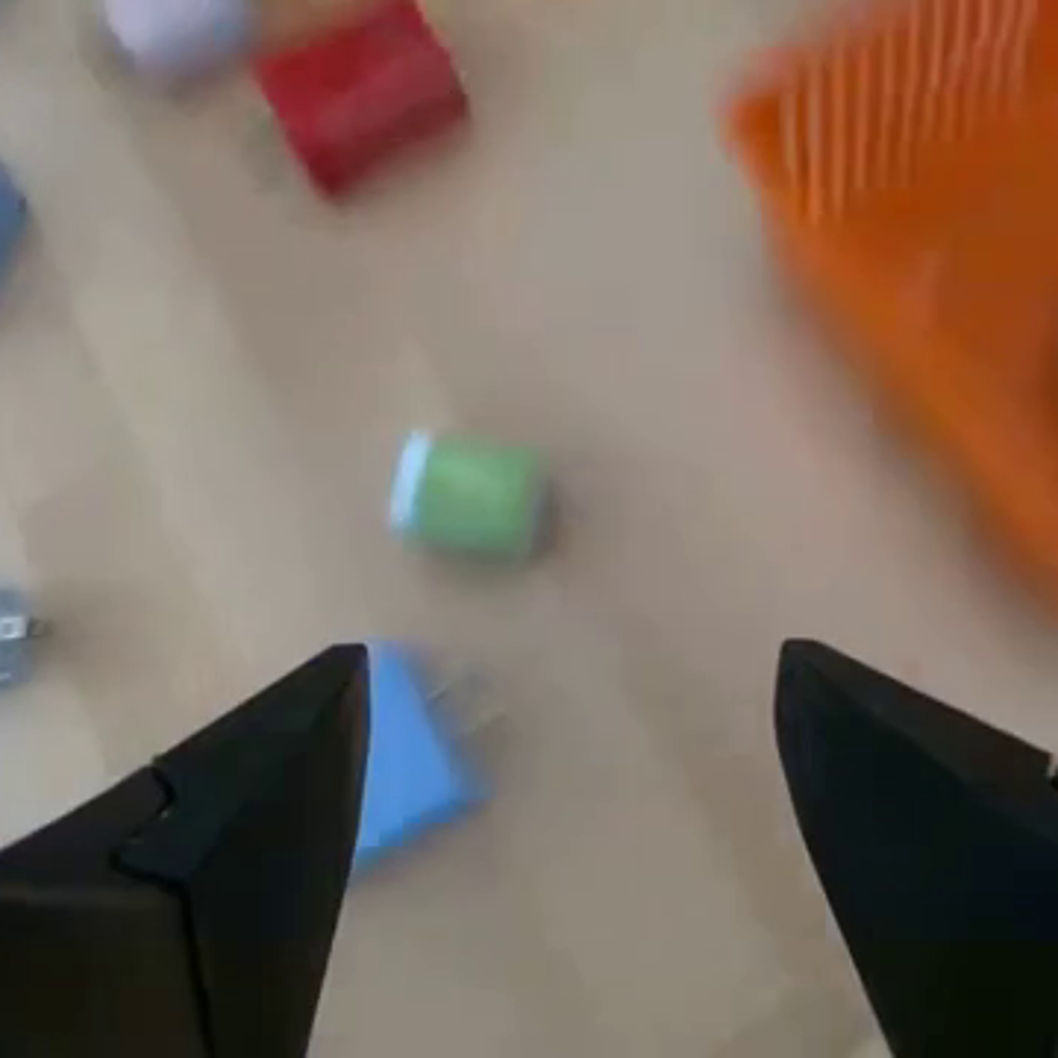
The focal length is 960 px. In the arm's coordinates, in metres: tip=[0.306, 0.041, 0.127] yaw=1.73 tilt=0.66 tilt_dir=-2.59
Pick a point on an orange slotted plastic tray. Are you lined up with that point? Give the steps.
Orange slotted plastic tray: pixel (956, 136)
Going straight down, the gripper lands at: (693, 728)
Gap right in the image ≈ 0.077 m
Gap up in the image ≈ 0.155 m
Image right, in the arm's axes = (cos(yaw), sin(yaw)) = (cos(1.73), sin(1.73)) = (-0.159, 0.987)
Image up, in the arm's axes = (-sin(yaw), cos(yaw)) = (-0.987, -0.159)
Move = gap right · image right + gap up · image up = 0.077 · (-0.159, 0.987) + 0.155 · (-0.987, -0.159) = (-0.165, 0.051) m
Goal = tip + move = (0.306, 0.041) + (-0.165, 0.051) = (0.141, 0.092) m
Distance to move = √((-0.165)² + 0.051²) = 0.173 m
Lined up (within 0.02 m)? 0.173 ≥ 0.02, so no
